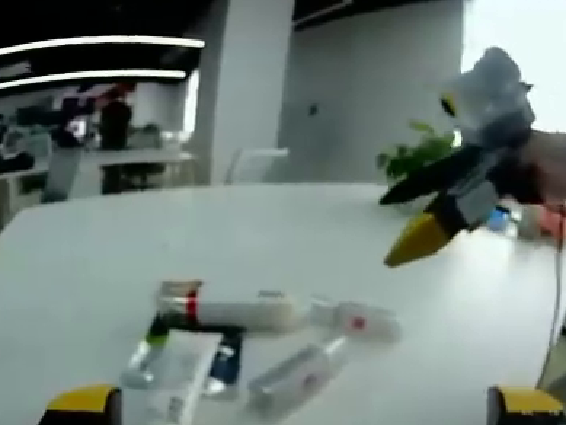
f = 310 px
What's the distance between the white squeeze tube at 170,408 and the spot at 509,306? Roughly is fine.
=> Approx. 22in.
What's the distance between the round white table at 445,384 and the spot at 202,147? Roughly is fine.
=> Approx. 120in.
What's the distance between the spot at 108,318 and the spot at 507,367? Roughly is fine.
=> Approx. 21in.
